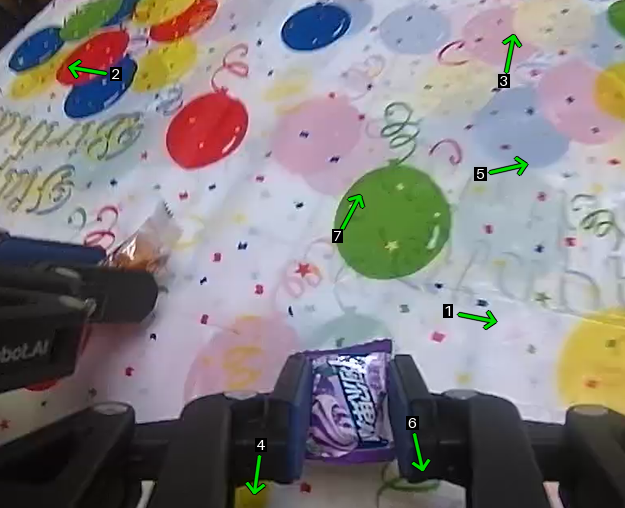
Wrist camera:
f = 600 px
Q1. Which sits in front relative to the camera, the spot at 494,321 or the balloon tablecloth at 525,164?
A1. spot at 494,321

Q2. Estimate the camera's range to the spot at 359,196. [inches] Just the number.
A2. 9.4

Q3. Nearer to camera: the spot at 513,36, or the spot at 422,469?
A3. spot at 422,469

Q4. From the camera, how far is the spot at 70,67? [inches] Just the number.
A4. 13.3

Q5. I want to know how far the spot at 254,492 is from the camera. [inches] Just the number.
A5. 7.1

